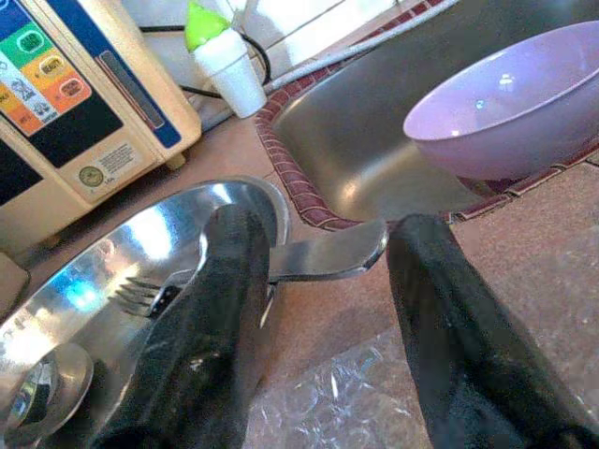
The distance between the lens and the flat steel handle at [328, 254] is 10.9 centimetres.
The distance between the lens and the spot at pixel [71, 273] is 22.3 centimetres.
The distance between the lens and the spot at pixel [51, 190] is 33.3 centimetres.
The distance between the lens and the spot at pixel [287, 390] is 12.4 centimetres.
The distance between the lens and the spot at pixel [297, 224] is 20.0 centimetres.
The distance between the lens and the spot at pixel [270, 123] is 38.0 centimetres.
